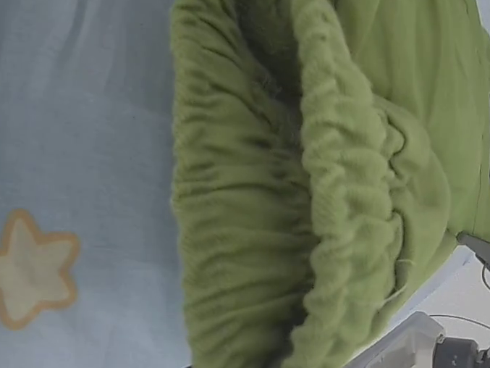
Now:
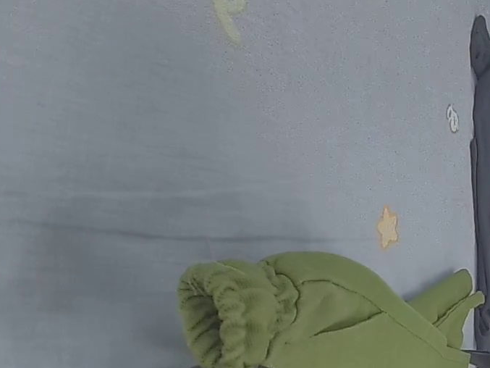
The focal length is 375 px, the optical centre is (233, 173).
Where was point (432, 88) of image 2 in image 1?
out of view
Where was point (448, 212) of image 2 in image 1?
out of view
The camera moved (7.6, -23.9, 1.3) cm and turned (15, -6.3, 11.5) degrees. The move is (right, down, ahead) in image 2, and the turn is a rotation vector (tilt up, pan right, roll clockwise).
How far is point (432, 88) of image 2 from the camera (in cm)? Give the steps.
In image 1: out of view, so can't triangulate
Estimated depth ≈ 40.3 cm
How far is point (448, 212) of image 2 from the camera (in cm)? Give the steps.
In image 1: out of view, so can't triangulate
Estimated depth ≈ 41.3 cm
